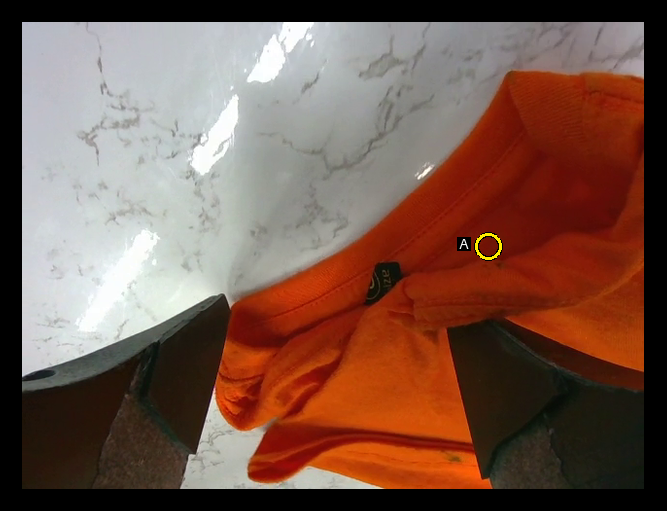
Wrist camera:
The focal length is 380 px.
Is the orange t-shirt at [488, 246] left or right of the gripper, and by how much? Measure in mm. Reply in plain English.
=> The left/right gap between the gripper fingers and the orange t-shirt at [488, 246] measures 52 mm to the right.
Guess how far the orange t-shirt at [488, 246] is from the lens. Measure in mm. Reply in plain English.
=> Looking through the camera, the orange t-shirt at [488, 246] is about 127 mm away.
